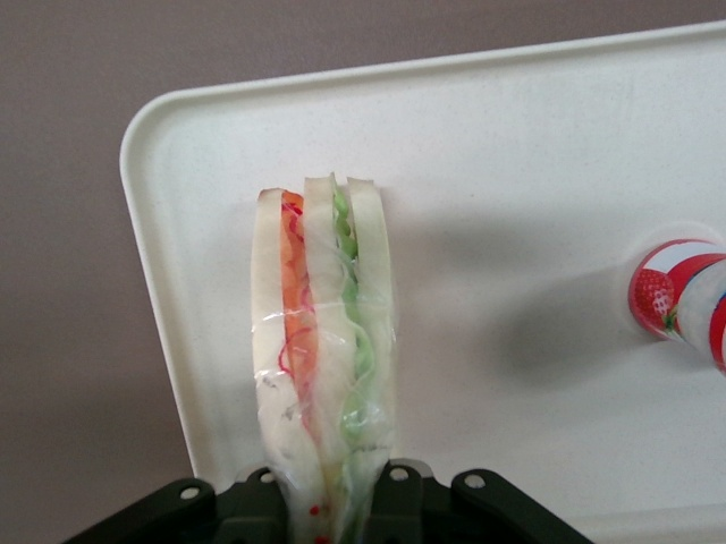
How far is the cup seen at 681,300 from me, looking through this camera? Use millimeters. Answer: 182 mm, roughly.
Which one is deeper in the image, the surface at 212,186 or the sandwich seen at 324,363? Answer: It's the surface at 212,186.
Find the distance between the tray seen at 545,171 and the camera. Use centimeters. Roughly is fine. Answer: It's about 20 cm away.
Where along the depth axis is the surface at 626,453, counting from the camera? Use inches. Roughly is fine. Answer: It's roughly 9 in from the lens.
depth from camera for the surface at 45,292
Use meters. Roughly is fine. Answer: 0.22 m, roughly.
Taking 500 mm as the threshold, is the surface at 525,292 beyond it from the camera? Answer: no
